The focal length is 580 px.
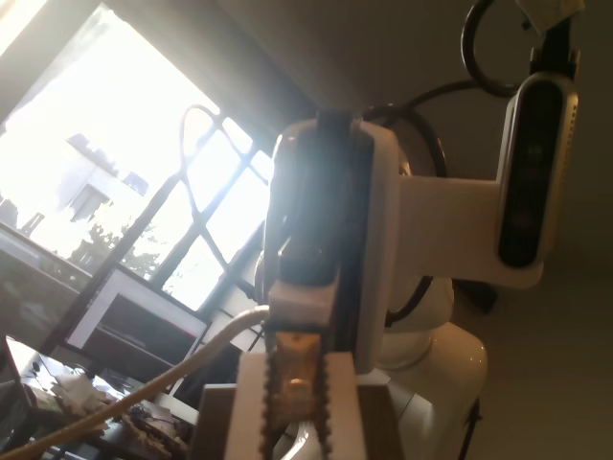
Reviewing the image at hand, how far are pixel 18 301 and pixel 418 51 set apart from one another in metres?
2.219

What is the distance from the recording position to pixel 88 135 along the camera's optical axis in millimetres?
3017

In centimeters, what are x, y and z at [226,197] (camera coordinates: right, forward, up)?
(-48.8, 351.1, 21.9)

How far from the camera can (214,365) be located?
2.486 m

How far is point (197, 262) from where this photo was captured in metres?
3.446

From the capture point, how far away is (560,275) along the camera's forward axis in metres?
3.173

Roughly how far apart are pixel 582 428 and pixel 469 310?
112.2 cm

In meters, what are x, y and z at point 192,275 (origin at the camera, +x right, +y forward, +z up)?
(-0.680, 3.436, -0.242)

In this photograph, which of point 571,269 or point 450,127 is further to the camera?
point 571,269

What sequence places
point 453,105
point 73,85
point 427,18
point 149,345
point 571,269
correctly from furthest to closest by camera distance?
1. point 571,269
2. point 73,85
3. point 453,105
4. point 149,345
5. point 427,18

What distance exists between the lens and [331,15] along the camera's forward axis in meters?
2.405

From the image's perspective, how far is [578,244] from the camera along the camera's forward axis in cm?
288.3

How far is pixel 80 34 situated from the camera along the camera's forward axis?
2917mm

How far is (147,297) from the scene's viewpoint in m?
2.335

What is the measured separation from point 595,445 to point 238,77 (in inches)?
92.76

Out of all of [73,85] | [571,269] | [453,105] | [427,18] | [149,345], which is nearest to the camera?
[427,18]

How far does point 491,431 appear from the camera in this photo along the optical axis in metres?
2.790

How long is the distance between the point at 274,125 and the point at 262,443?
318.4 centimetres

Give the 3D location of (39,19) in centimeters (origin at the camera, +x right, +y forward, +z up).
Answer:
(-120.7, 265.2, 96.6)

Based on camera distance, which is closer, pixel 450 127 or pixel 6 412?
pixel 6 412

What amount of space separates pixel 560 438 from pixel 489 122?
4.518 feet

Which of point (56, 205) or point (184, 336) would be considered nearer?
point (184, 336)

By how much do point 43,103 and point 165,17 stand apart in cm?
72.8
